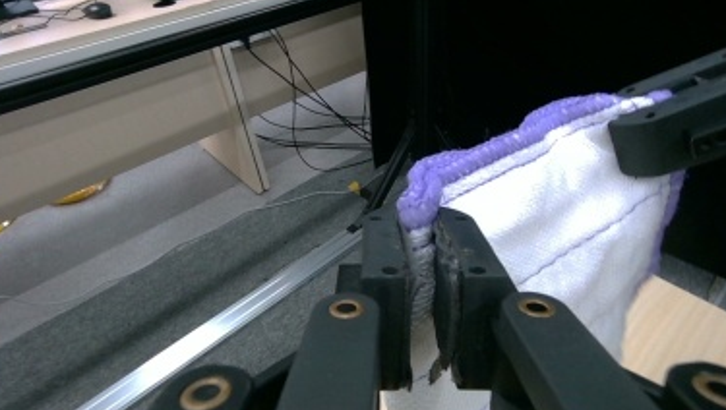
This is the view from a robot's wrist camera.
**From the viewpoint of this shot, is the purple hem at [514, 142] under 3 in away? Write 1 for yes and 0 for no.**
0

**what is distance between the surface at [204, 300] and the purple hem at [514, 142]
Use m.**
1.352 m

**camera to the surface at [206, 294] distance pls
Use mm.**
1344 mm

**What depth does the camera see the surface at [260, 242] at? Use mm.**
1510 mm

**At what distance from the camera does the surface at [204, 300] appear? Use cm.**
132.7 cm

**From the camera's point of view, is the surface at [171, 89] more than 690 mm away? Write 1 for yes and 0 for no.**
1

